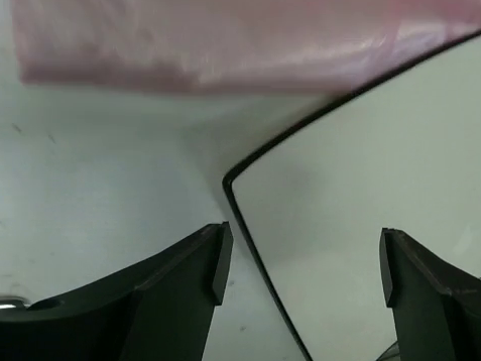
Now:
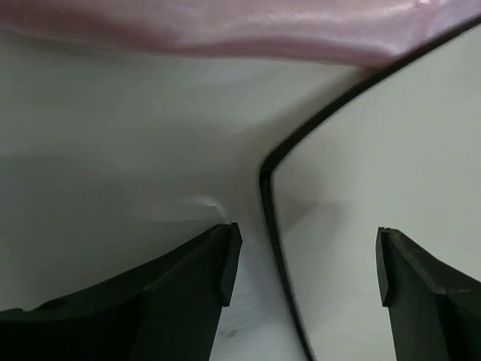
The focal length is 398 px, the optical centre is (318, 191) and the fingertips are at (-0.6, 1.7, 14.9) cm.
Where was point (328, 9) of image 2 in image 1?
[295, 57]
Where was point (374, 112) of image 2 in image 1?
[344, 123]
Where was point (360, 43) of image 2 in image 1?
[324, 76]
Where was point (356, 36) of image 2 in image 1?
[320, 72]
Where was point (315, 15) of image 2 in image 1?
[284, 63]
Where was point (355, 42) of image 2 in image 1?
[320, 76]
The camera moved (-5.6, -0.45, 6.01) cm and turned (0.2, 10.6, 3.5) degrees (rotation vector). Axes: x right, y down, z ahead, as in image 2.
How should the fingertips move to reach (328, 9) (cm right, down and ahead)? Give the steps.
Same point in image 1: (295, 57)
Lens distortion: small
Corrected for the turn = (295, 57) rotated by (-0.2, -10.6, -3.5) degrees = (211, 58)
Disparity in x = 211 - 328 = -117 px
Pixels from centre = 211 - 318 = -107 px
Depth = (focal length * move right - pixels from centre * move ahead) / disparity = (398 * (-5.6) - (-107) * 6.01) / (-117) = (-2228.8 - (-643.07)) / (-117) = -1585.73 / (-117) = 13.6 cm
Right of the camera = (x - centre x) * depth / focal length = (328 - 318) * 13.6 / 398 = 0.3 cm
Down from the camera = (y - centre y) * depth / focal length = (9 - 191) * 13.6 / 398 = -6.2 cm
From the fingertips = (right, down, depth) - fingertips = (0.3, -6.2, 13.6) - (-0.6, 1.7, 14.9) = (0.9, -7.9, -1.3) cm
Between the fingers? no
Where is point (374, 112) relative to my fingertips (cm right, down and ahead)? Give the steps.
Same point in image 1: (344, 123)
Lens distortion: small
Corrected for the turn = (344, 123) rotated by (-0.2, -10.6, -3.5) degrees = (266, 125)
Disparity in x = 266 - 374 = -108 px
Pixels from centre = 266 - 318 = -52 px
Depth = (focal length * move right - pixels from centre * move ahead) / disparity = (398 * (-5.6) - (-52) * 6.01) / (-108) = (-2228.8 - (-312.52)) / (-108) = -1916.28 / (-108) = 17.7 cm
Right of the camera = (x - centre x) * depth / focal length = (374 - 318) * 17.7 / 398 = 2.5 cm
Down from the camera = (y - centre y) * depth / focal length = (112 - 191) * 17.7 / 398 = -3.5 cm
From the fingertips = (right, down, depth) - fingertips = (2.5, -3.5, 17.7) - (-0.6, 1.7, 14.9) = (3.1, -5.2, 2.8) cm
Between the fingers? no
